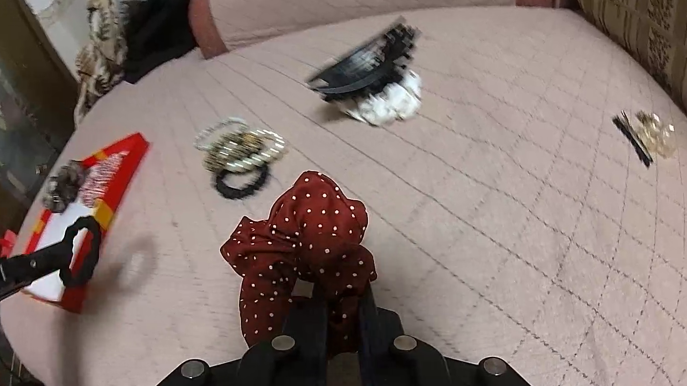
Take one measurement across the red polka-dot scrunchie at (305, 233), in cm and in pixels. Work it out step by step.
Physical span ≈ 5.9 cm
Edges: (242, 281), (370, 252)
Span in the image = sqrt((370 - 242)^2 + (281 - 252)^2) = 131 px
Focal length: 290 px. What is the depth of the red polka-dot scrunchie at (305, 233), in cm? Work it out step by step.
Distance = focal length * physical span / span in the image = 290 * 5.9 / 131 = 13.1 cm
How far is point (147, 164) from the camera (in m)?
0.34
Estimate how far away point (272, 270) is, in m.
0.12
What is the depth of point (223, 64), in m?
0.48
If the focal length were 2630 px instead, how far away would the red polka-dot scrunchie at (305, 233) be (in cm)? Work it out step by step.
Distance = focal length * physical span / span in the image = 2630 * 5.9 / 131 = 118.5 cm
